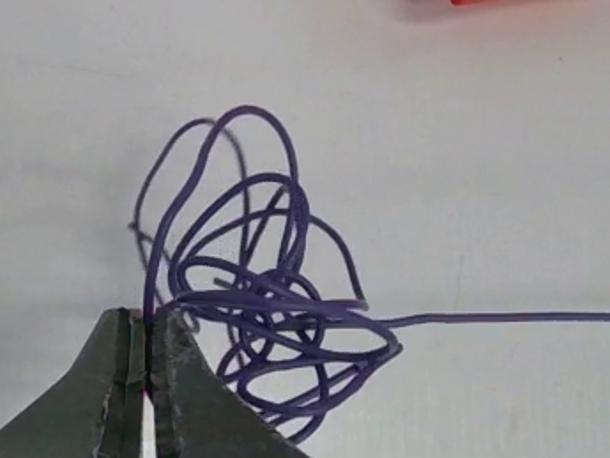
Prompt: At what distance from the camera does the spot at pixel column 580, row 137 appear (centimetres)? Round it.
Response: 33

Prompt: please estimate depth for the spot at pixel column 593, row 165
Answer in centimetres. Round it.
Response: 33

Prompt: depth of the spot at pixel column 513, row 76
Answer in centimetres. Round it.
Response: 32

Prompt: Which of the spot at pixel column 540, row 310 and the spot at pixel column 112, row 393 is at the greater distance from the camera?
Response: spot at pixel column 540, row 310

Prompt: Guess how far the spot at pixel column 416, row 41 is from the lens. Answer in centimetres. Round it.
Response: 31

Prompt: Please tell me the depth of the spot at pixel column 301, row 186 as seen from the camera. Answer in centimetres. Round it.
Response: 27

